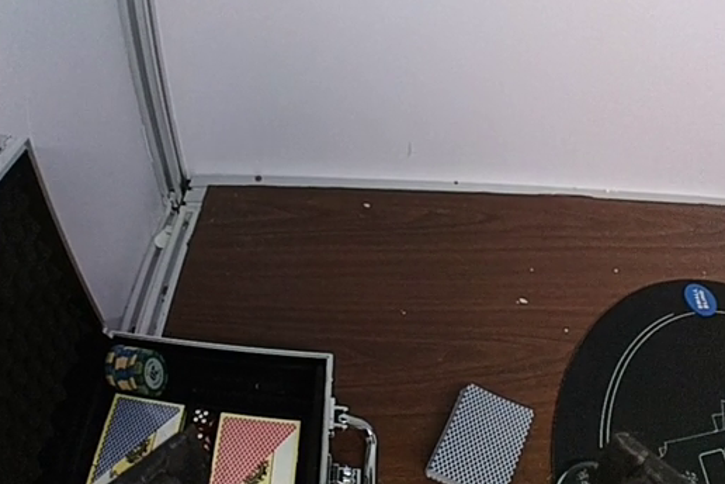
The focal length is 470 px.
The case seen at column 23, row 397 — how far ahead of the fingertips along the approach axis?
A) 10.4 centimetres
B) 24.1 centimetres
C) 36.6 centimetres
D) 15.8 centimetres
A
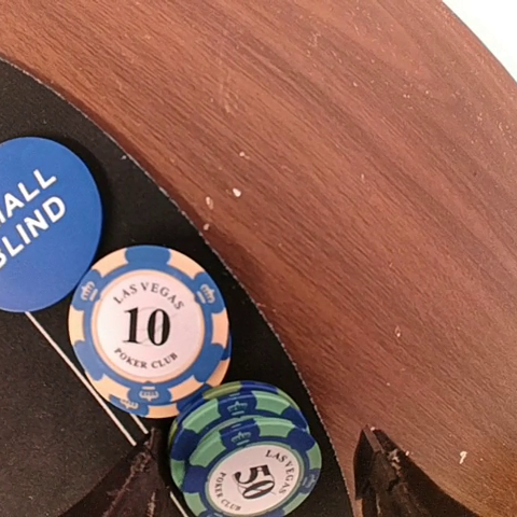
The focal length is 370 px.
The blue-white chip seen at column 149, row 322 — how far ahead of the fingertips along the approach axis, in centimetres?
0.9 centimetres
